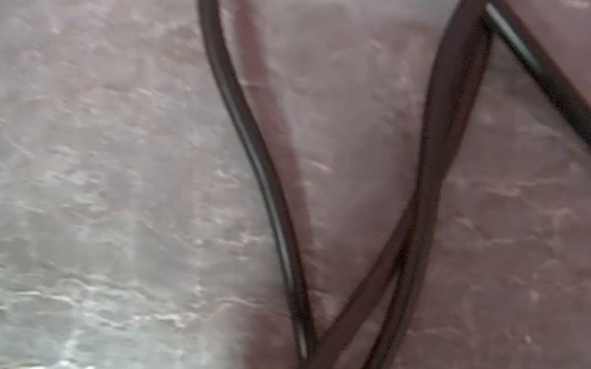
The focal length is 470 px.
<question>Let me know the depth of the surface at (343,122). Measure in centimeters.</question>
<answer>11.6 cm.</answer>
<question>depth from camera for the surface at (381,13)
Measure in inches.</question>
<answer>4.5 in.</answer>
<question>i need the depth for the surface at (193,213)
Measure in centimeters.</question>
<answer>11.7 cm.</answer>
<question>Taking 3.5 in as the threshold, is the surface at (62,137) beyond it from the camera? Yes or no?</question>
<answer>Yes.</answer>
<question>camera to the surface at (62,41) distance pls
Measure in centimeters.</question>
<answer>11.9 cm.</answer>
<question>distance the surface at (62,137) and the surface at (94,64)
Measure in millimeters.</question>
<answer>20 mm.</answer>
